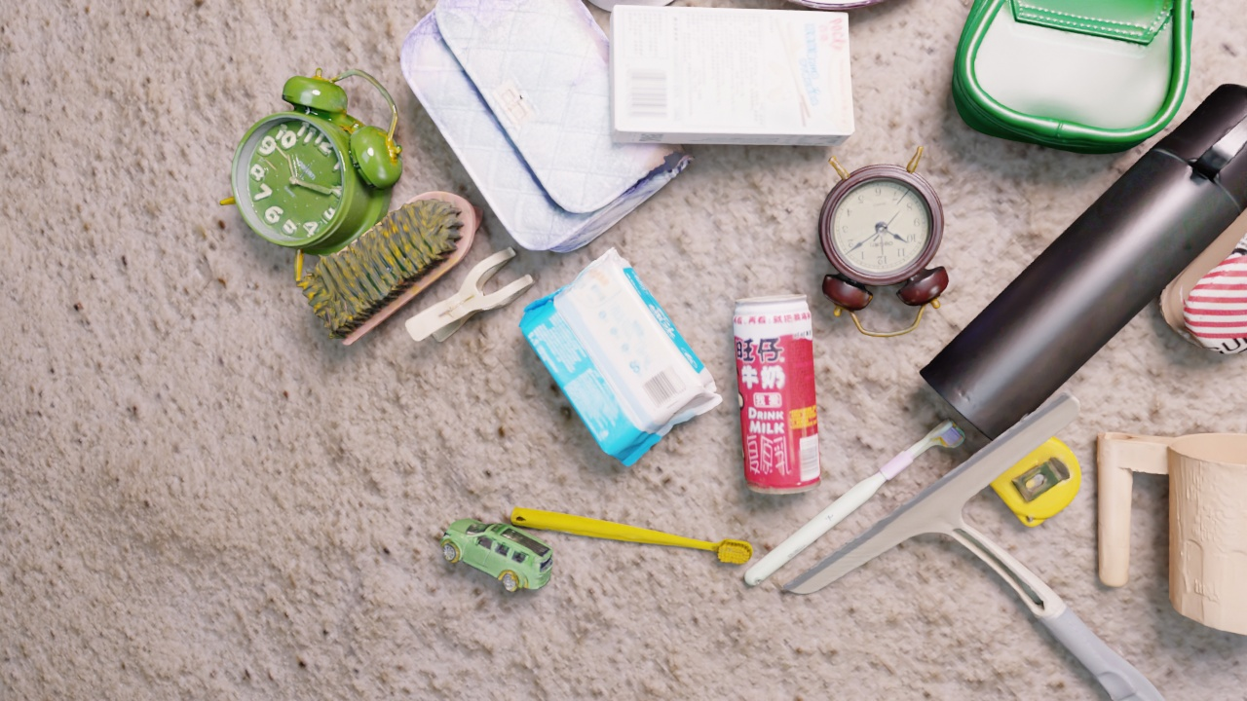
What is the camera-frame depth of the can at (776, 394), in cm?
62.1
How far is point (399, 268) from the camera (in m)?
0.646
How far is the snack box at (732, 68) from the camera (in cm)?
58.3
